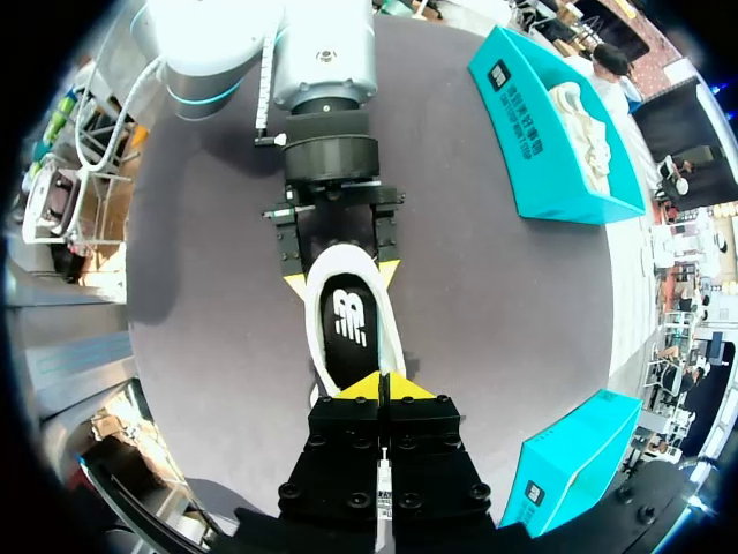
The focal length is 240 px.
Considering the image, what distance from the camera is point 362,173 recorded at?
0.137 metres

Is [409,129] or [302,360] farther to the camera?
[409,129]

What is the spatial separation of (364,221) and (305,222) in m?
0.074

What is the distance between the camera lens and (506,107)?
0.944 ft

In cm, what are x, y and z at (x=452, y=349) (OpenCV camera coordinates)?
(8.9, 8.6, 30.6)

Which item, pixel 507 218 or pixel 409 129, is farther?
pixel 507 218

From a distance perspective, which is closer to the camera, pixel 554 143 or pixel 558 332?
pixel 554 143

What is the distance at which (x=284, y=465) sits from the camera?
0.256 metres

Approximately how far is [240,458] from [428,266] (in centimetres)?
39.6

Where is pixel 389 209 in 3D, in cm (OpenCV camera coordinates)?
(0.3, -6.8, 21.6)

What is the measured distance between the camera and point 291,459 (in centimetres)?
25.9

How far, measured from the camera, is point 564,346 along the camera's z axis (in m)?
0.350

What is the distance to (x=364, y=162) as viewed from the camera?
0.136 metres

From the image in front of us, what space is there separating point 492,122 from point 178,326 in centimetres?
59.4

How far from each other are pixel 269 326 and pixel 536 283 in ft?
1.289

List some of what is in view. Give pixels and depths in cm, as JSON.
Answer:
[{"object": "dark insole", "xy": [348, 324], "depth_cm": 24.3}]

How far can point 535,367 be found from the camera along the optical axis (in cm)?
33.5

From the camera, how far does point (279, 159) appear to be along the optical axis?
10.69 inches
